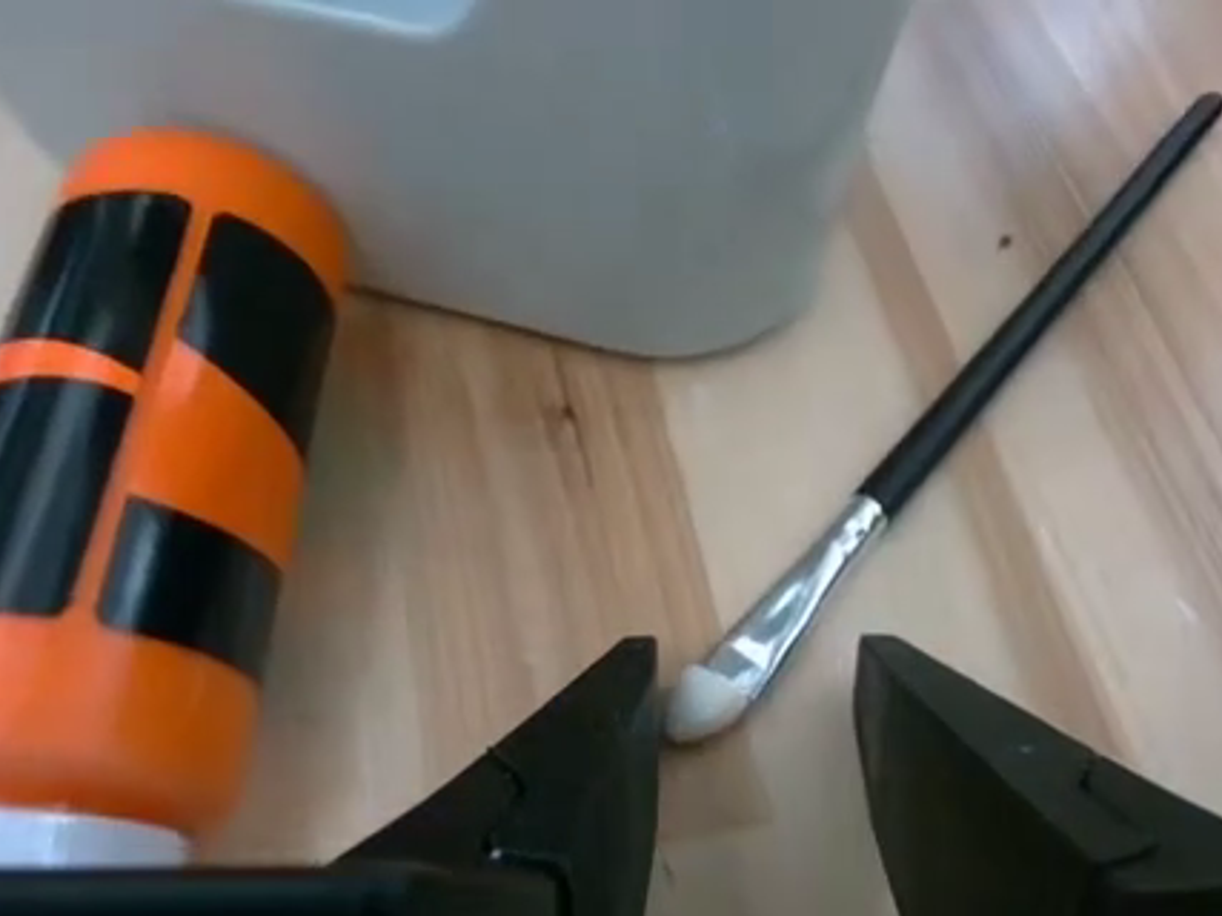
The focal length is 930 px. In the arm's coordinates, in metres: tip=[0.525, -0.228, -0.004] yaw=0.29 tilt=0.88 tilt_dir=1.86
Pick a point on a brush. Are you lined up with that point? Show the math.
Brush: at (968, 416)
Going straight down, the gripper lands at: (771, 692)
Error right in the picture ≈ 0.029 m
Error up in the picture ≈ 0.039 m
Picture right, in the arm's axes = (cos(yaw), sin(yaw)) = (cos(0.29), sin(0.29)) = (0.958, 0.286)
Picture up, in the arm's axes = (-sin(yaw), cos(yaw)) = (-0.286, 0.958)
Move = error right × picture right + error up × picture up = 0.029 × (0.958, 0.286) + 0.039 × (-0.286, 0.958) = (0.017, 0.046) m
Target = tip + move = (0.525, -0.228) + (0.017, 0.046) = (0.542, -0.182) m
Distance to move = √(0.017² + 0.046²) = 0.049 m
Lined up (within 0.02 m)? 0.049 ≥ 0.02, so no
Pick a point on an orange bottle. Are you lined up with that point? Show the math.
Orange bottle: at (81, 516)
Going straight down, the gripper lands at: (771, 692)
Error right in the picture ≈ -0.065 m
Error up in the picture ≈ 0.005 m
Picture right, in the arm's axes = (cos(yaw), sin(yaw)) = (cos(0.29), sin(0.29)) = (0.958, 0.286)
Picture up, in the arm's axes = (-sin(yaw), cos(yaw)) = (-0.286, 0.958)
Move = error right × picture right + error up × picture up = -0.065 × (0.958, 0.286) + 0.005 × (-0.286, 0.958) = (-0.064, -0.014) m
Target = tip + move = (0.525, -0.228) + (-0.064, -0.014) = (0.461, -0.242) m
Distance to move = √((-0.064)² + (-0.014)²) = 0.066 m
Lined up (within 0.02 m)? 0.066 ≥ 0.02, so no
